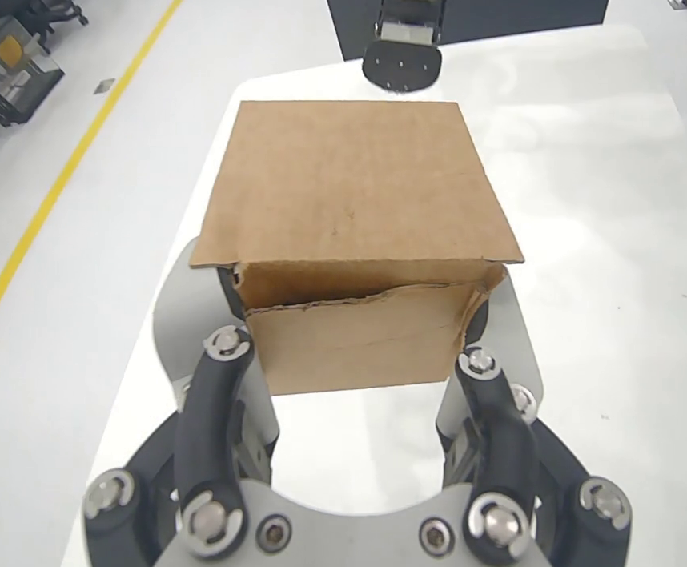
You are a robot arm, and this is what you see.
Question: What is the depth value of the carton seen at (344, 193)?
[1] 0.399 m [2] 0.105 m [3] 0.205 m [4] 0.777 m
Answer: [2] 0.105 m

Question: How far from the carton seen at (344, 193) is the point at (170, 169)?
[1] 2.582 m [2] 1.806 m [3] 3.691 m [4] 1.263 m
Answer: [2] 1.806 m

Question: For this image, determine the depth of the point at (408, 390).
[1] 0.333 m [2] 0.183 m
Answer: [1] 0.333 m

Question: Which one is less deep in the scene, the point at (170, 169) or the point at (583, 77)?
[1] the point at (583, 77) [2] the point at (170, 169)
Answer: [1] the point at (583, 77)

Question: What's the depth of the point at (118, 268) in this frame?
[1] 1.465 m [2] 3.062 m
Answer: [1] 1.465 m

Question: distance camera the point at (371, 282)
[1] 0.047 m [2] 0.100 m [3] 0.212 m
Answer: [2] 0.100 m

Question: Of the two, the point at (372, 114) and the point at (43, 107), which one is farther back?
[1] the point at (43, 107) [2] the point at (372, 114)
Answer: [1] the point at (43, 107)

